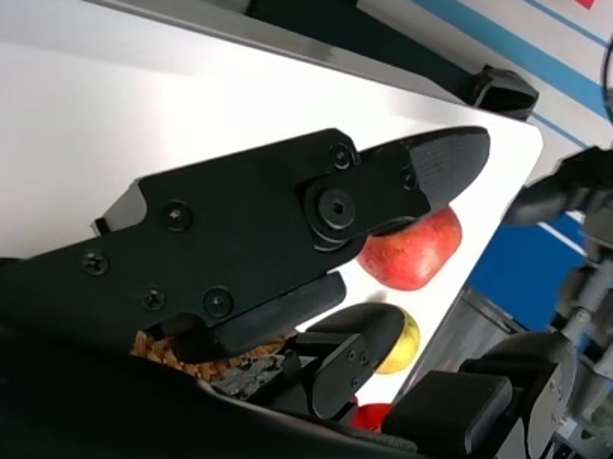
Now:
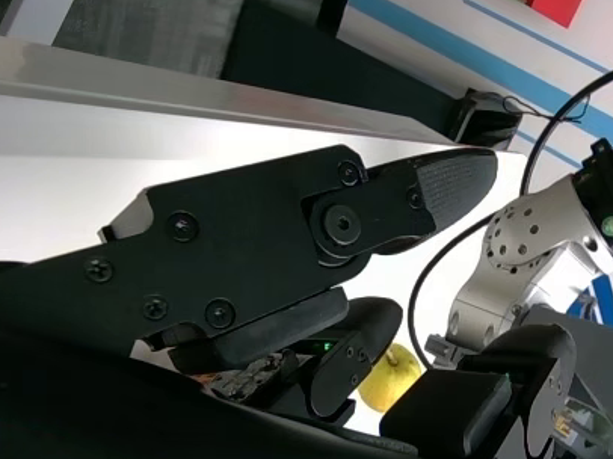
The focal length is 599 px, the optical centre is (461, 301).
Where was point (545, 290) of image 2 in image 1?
moved
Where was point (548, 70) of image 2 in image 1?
[568, 52]
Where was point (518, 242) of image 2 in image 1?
moved
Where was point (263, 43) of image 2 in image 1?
[281, 8]
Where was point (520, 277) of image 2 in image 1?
moved
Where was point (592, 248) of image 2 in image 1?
moved
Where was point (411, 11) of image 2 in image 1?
out of view
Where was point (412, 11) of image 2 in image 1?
out of view
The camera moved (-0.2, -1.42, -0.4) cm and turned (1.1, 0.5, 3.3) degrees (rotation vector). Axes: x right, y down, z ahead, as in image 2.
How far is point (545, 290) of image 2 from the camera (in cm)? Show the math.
In image 1: it moved, so can't triangulate
Depth ≈ 31.6 cm
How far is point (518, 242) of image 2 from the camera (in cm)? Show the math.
In image 1: it moved, so can't triangulate
Depth ≈ 33.0 cm
